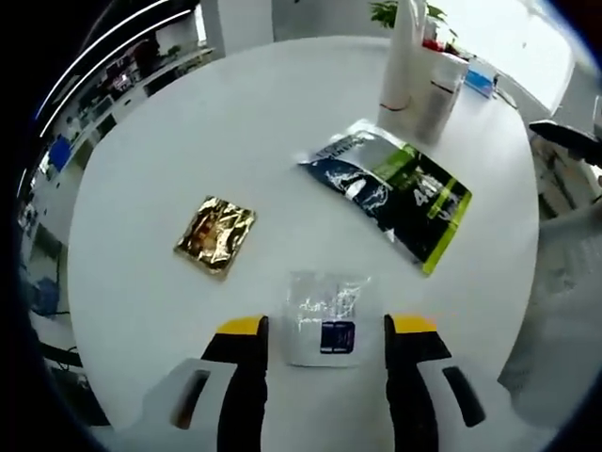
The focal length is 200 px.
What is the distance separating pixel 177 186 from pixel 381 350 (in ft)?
0.811

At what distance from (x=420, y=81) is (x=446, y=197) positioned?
0.133 meters

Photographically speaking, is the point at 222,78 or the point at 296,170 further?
the point at 222,78

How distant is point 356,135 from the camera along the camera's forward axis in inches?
8.16

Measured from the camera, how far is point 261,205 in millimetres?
162

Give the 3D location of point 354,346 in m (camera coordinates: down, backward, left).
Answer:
(0.074, -0.114, -0.022)

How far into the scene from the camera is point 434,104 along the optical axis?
15.8 centimetres

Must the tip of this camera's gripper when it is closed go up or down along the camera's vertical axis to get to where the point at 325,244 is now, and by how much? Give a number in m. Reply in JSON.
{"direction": "up", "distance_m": 0.041}

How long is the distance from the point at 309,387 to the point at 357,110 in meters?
0.308

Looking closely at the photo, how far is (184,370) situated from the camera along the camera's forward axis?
48 mm

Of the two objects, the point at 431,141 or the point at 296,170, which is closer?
the point at 296,170

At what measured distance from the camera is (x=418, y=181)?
0.173 m

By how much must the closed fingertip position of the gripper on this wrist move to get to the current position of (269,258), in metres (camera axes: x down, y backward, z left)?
(-0.031, -0.017, 0.035)

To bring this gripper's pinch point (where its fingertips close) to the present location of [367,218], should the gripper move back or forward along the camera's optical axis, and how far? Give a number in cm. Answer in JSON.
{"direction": "forward", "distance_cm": 3.2}

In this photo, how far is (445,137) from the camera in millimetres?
221

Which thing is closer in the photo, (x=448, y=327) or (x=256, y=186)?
(x=448, y=327)

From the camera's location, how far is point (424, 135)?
200mm

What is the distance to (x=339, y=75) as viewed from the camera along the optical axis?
12.39 inches

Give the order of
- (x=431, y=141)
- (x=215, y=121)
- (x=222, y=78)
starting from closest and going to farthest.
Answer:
(x=431, y=141), (x=215, y=121), (x=222, y=78)

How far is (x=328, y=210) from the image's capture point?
160 mm

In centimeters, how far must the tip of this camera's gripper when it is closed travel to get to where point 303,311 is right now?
0.9

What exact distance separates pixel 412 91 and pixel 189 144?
0.290 meters

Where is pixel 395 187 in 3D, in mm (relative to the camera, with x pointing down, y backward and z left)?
(-40, -167, -67)

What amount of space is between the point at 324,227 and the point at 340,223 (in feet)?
0.045

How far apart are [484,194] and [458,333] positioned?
6.52 inches

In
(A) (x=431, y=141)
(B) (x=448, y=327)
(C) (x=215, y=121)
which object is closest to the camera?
(B) (x=448, y=327)

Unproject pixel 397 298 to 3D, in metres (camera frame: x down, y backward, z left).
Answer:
(0.047, -0.128, -0.054)
